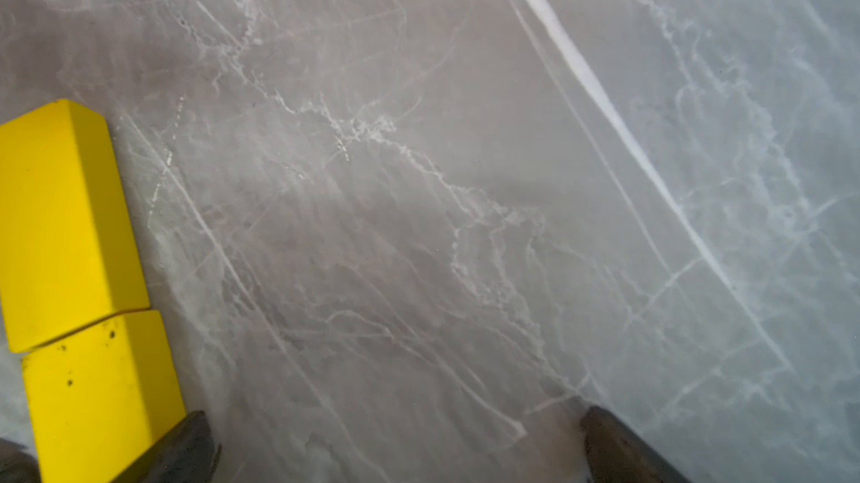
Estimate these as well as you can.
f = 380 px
TCP approach offset of the yellow corner block at (61, 238)	2.7 centimetres.
the yellow corner block at (61, 238) sideways distance from gripper	Left by 9.4 centimetres.
Vertical TCP aim correction toward the yellow corner block at (61, 238) (wrist cam)	Up.
